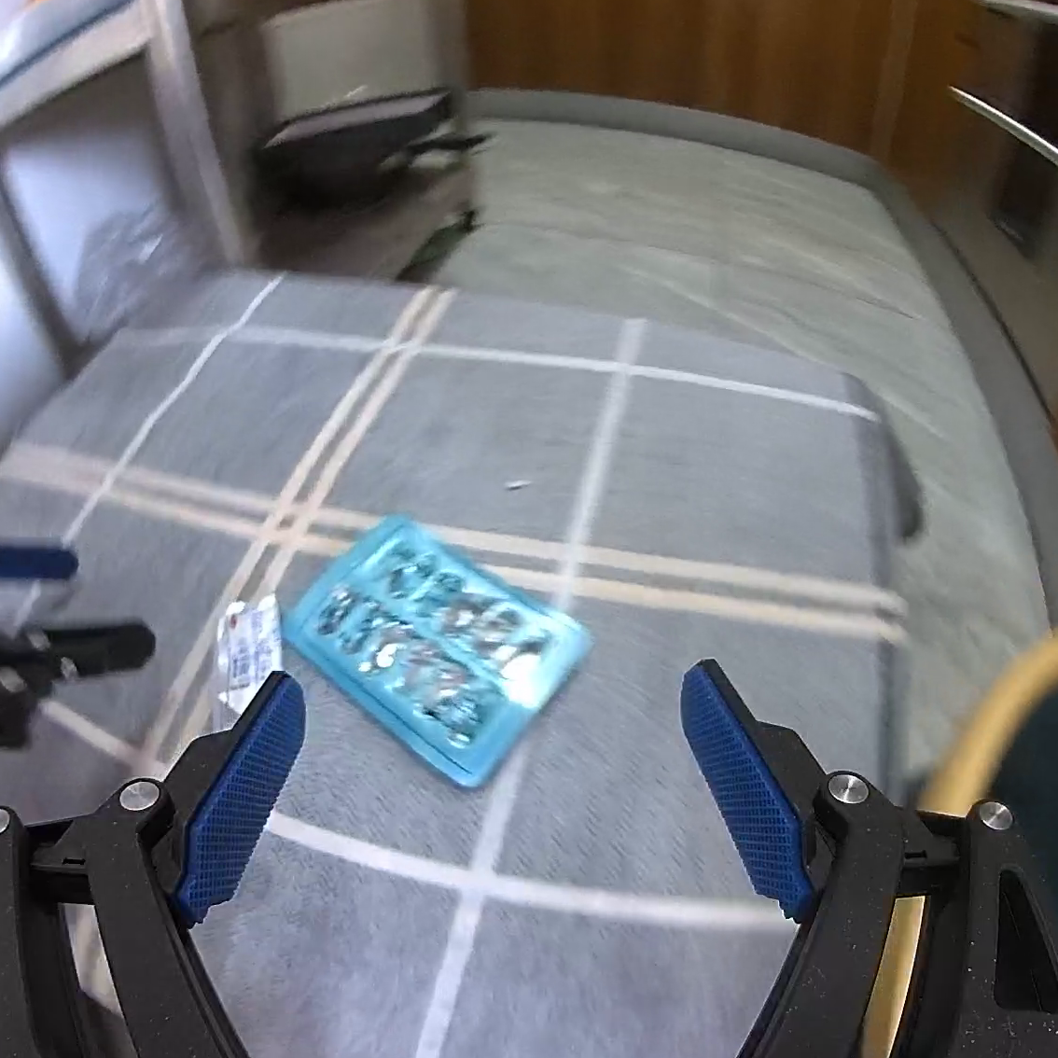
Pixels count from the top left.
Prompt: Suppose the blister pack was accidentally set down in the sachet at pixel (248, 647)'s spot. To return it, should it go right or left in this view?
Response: Right

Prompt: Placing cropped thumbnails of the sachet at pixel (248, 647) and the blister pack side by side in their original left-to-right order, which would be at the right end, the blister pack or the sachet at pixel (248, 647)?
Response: The blister pack

